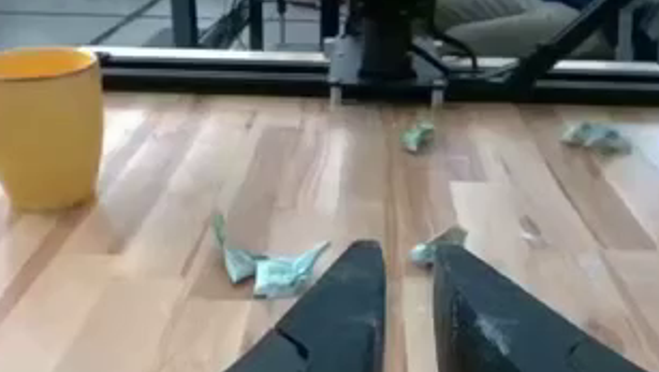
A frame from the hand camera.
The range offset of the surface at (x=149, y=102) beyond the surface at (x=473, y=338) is 0.647 m.
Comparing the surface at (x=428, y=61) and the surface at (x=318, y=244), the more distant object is the surface at (x=428, y=61).
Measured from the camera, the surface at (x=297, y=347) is 0.073 m away.
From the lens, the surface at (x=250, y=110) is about 0.711 m away.
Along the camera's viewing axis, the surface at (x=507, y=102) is 0.738 m out.
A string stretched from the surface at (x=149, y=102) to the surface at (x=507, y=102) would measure 0.379 m.
